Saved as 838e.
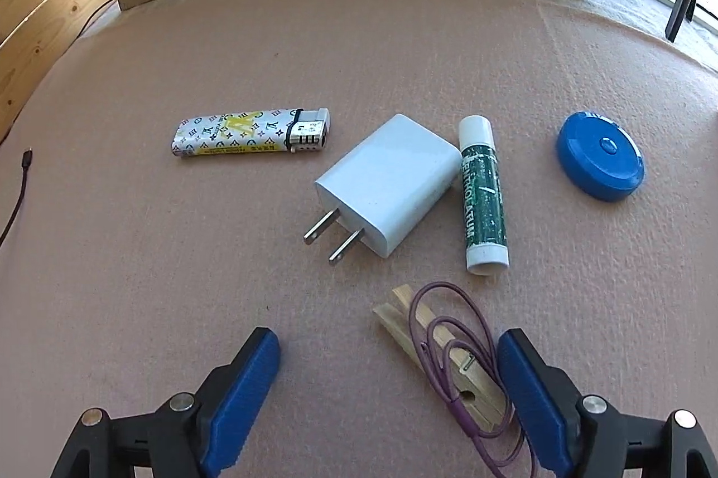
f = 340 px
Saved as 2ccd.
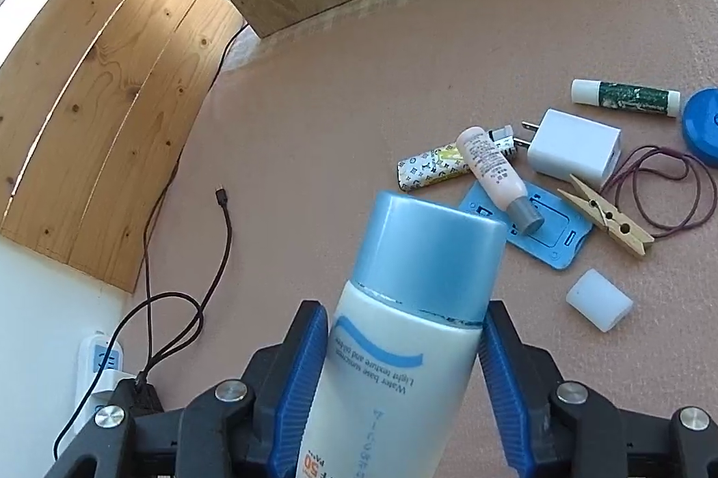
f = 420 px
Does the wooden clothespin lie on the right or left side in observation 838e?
right
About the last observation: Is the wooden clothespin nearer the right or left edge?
right
